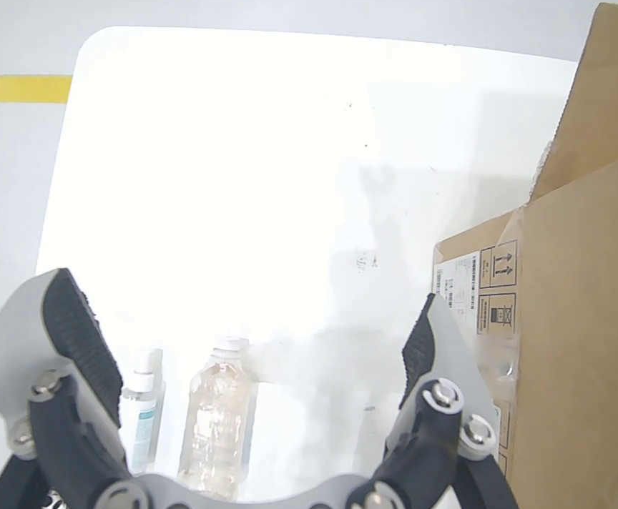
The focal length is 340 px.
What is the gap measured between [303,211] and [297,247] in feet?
0.15

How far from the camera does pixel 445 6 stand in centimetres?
117.5

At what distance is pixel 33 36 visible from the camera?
1.07m

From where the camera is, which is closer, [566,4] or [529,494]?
[529,494]

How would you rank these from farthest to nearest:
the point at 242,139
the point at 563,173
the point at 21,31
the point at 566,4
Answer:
the point at 566,4 → the point at 21,31 → the point at 242,139 → the point at 563,173

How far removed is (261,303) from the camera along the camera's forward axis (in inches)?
15.67

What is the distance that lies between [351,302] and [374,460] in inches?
7.05

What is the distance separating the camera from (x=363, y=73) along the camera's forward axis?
0.45 m

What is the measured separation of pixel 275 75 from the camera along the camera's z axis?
44.4cm

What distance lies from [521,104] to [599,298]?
35.3cm

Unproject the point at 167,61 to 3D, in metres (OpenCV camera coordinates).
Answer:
(-0.185, -0.255, 0.439)

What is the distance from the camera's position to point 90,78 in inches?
16.86

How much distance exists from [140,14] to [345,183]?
1165mm

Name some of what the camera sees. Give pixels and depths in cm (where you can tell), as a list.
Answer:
- clear bottle (216,429)
- smaller white bottle (144,407): 34.4 cm

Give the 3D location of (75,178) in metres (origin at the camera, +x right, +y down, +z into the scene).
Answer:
(-0.301, -0.101, 0.406)

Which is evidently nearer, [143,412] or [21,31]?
[143,412]

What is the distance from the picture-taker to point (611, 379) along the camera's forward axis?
0.17 meters

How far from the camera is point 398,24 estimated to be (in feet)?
3.78
